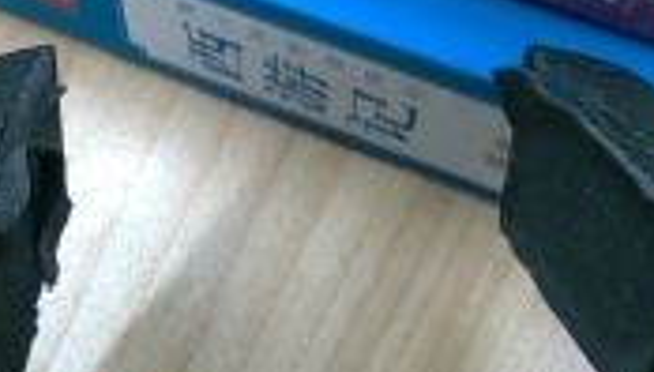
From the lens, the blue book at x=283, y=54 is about 116 millimetres away.
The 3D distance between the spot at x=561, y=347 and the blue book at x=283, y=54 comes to 56 millimetres.
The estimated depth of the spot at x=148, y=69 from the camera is 137 millimetres.
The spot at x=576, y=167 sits 83 millimetres from the camera.
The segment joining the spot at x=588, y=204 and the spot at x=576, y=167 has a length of 4 millimetres.
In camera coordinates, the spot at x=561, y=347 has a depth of 119 millimetres.
